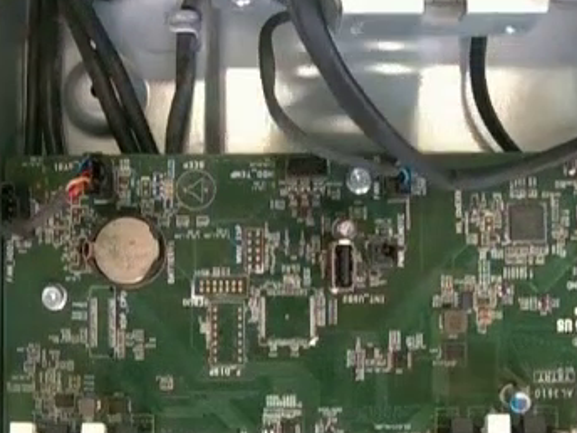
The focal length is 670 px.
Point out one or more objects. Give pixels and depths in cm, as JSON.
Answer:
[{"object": "motherboard", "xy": [301, 319], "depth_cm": 20.3}, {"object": "coin battery", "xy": [128, 254], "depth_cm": 19.9}]

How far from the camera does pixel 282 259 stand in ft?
0.672

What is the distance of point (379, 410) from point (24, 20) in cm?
17.2

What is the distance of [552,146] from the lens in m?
0.222

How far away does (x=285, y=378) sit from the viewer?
20.0cm

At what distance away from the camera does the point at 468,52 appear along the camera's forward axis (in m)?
0.224

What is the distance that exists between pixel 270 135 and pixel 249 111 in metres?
0.011

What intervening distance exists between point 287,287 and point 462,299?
53mm

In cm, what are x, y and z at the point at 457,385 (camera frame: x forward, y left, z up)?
(20.0, -5.1, -5.1)

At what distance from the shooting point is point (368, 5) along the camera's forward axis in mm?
129

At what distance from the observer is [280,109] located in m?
0.224

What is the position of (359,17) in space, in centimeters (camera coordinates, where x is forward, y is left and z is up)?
(13.2, -1.4, 3.8)

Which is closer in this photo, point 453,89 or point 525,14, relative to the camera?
point 525,14

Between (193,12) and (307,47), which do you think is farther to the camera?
(193,12)

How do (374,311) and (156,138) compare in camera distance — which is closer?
(374,311)

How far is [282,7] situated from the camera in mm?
228

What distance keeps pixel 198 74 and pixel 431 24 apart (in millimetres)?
110

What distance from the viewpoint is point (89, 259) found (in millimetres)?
197
